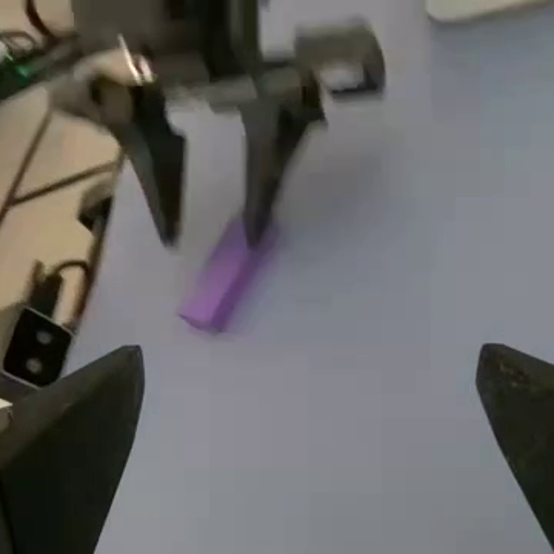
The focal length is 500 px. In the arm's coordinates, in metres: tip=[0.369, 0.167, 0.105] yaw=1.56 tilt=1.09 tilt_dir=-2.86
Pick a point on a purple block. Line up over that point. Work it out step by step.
Purple block: at (236, 260)
Going straight down, the gripper lands at: (426, 487)
Error right in the image ≈ -0.073 m
Error up in the image ≈ 0.122 m
Image right, in the arm's axes = (cos(yaw), sin(yaw)) = (cos(1.56), sin(1.56)) = (0.011, 1.000)
Image up, in the arm's axes = (-sin(yaw), cos(yaw)) = (-1.000, 0.011)
Move = error right × image right + error up × image up = -0.073 × (0.011, 1.000) + 0.122 × (-1.000, 0.011) = (-0.123, -0.072) m
New position = tip + move = (0.369, 0.167) + (-0.123, -0.072) = (0.246, 0.095) m
Length of the move = √((-0.123)² + (-0.072)²) = 0.143 m
Already lined up (within 0.02 m)? 0.143 ≥ 0.02, so no
